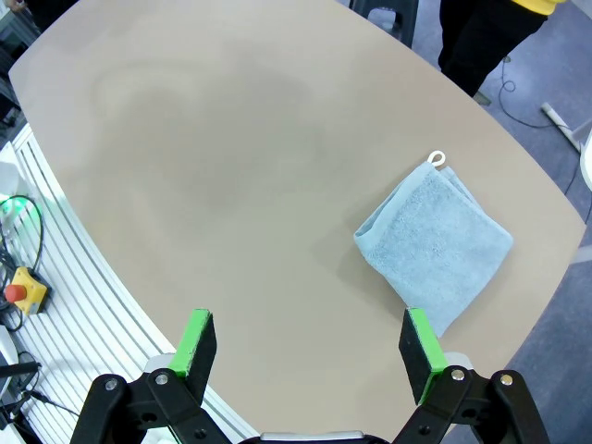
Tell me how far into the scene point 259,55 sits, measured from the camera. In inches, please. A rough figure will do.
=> 20 in.
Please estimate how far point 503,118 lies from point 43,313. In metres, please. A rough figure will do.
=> 1.92 m.
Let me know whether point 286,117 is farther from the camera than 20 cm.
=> Yes.
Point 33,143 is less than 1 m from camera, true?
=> Yes.
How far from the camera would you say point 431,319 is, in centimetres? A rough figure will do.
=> 39 cm.
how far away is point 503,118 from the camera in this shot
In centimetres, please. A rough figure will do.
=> 138 cm.
